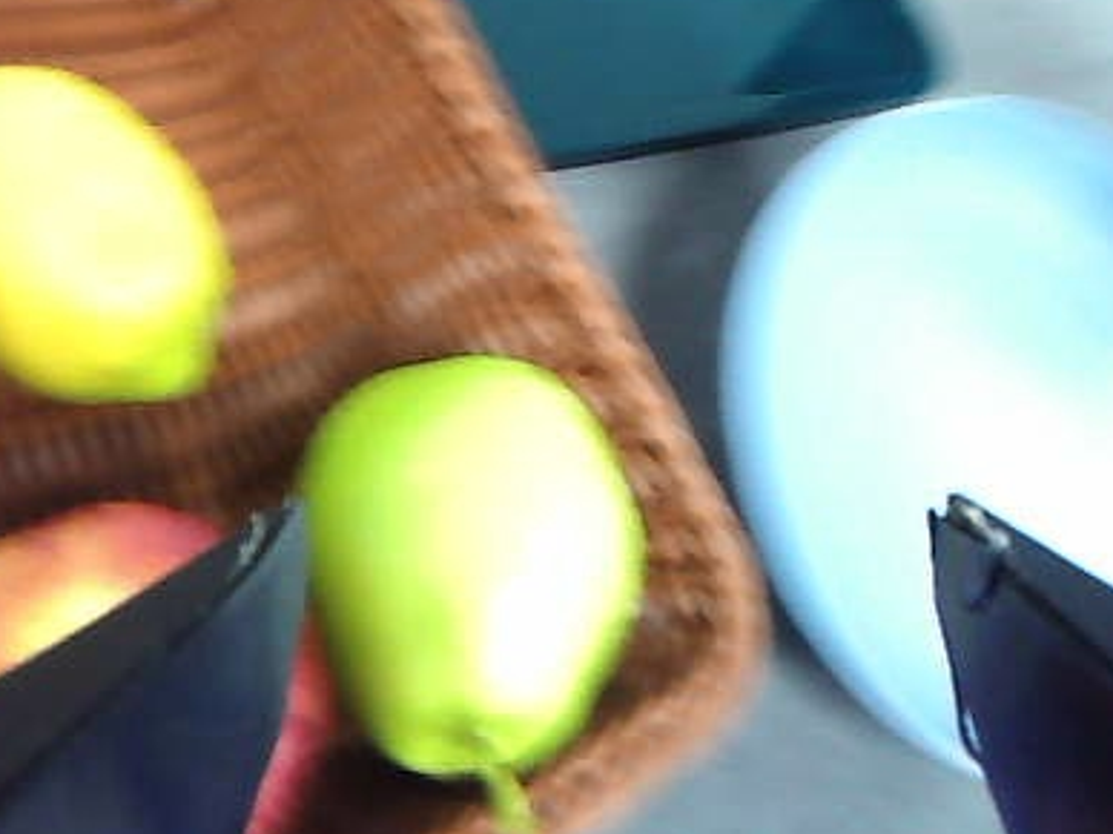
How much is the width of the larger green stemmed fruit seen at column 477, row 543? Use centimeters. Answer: 7.5cm.
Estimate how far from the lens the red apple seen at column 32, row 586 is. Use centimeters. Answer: 20.9cm.
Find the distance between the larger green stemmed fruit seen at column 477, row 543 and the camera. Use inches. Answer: 9.8in.
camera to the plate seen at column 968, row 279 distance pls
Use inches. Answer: 19.4in.
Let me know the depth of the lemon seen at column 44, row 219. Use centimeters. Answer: 25.3cm.
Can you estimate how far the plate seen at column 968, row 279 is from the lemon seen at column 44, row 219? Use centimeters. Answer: 34.1cm.
